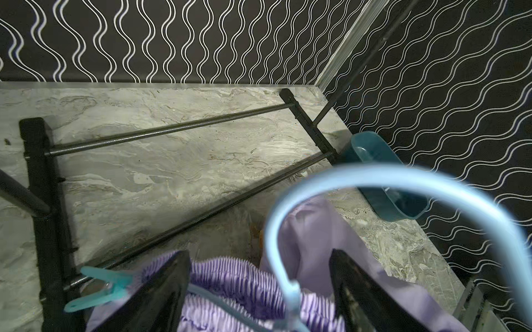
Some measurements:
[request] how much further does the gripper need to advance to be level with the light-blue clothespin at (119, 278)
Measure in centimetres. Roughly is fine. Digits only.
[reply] 5
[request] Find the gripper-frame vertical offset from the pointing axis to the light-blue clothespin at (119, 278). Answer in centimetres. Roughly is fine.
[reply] 9 down
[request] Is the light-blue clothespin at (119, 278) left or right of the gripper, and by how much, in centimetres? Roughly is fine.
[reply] 14 to the left
